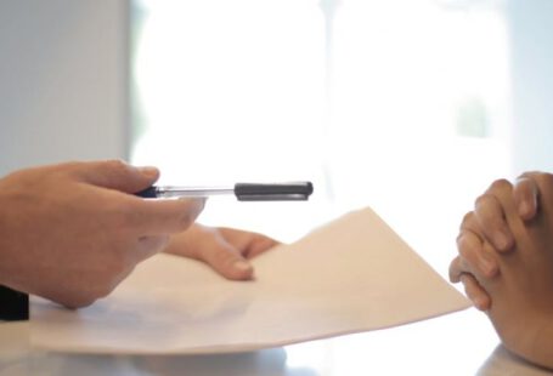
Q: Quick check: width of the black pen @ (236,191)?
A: approx. 11 millimetres
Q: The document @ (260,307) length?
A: approx. 261 millimetres
